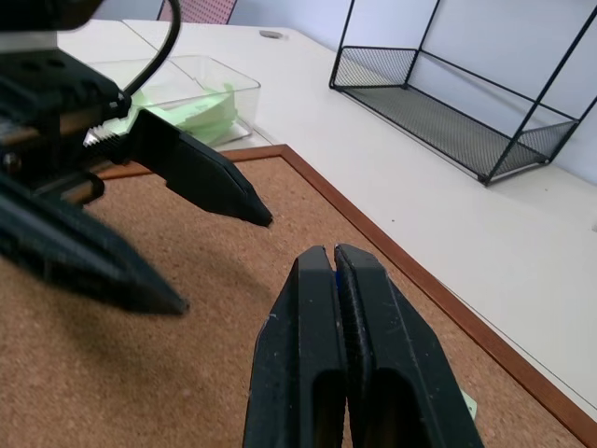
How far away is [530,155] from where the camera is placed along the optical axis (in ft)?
1.68

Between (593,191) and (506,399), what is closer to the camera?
(506,399)

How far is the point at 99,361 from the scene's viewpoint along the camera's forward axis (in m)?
0.16

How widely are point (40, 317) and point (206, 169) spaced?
10.7 cm

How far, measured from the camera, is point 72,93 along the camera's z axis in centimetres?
13.2

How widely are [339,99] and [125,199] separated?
379 millimetres

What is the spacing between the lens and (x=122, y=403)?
0.497 feet

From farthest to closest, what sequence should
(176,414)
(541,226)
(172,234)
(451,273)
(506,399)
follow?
(541,226) > (451,273) > (172,234) > (506,399) > (176,414)

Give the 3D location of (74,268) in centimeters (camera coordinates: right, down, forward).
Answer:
(-5.7, 1.1, 9.4)

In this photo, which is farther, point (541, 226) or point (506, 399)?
point (541, 226)

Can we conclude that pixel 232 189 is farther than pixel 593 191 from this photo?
No

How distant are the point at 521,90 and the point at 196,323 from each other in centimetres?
57.0

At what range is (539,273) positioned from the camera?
1.020ft

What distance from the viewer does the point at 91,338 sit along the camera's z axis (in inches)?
6.71

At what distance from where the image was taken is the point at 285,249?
0.25 meters

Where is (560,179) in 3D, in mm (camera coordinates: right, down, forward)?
(355, -60, 483)

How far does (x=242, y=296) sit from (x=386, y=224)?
0.16 metres

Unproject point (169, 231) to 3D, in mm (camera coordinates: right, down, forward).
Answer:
(-81, 5, 237)

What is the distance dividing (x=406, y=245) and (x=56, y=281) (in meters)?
0.26

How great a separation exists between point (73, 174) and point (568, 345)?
31.9 centimetres

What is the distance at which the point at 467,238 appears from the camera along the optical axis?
327 mm

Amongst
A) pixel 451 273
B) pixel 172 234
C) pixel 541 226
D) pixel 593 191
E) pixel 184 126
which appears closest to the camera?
pixel 172 234

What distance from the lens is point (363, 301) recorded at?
0.227ft
